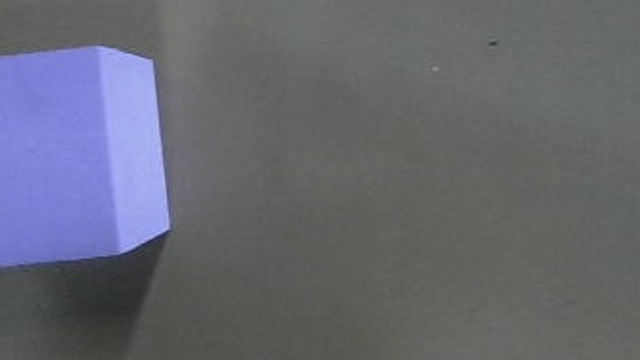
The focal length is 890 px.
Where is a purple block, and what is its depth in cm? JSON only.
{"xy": [31, 150], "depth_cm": 25.0}
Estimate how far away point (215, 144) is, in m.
0.31
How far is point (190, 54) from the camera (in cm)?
31.1
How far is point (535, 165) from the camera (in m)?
0.30
